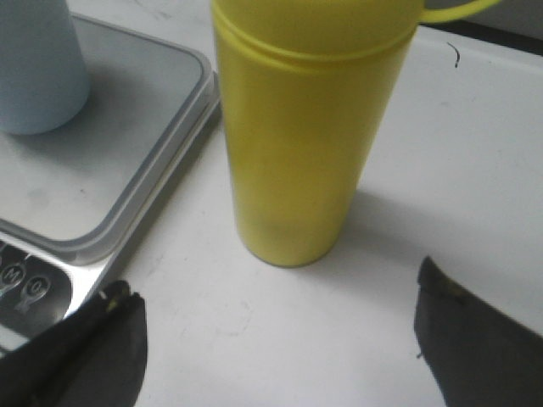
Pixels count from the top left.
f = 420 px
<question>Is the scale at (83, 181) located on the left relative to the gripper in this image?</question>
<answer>yes</answer>
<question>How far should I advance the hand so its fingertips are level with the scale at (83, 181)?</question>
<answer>Along where the gripper points, the separation between its tips and the scale at (83, 181) is 10.6 centimetres.</answer>
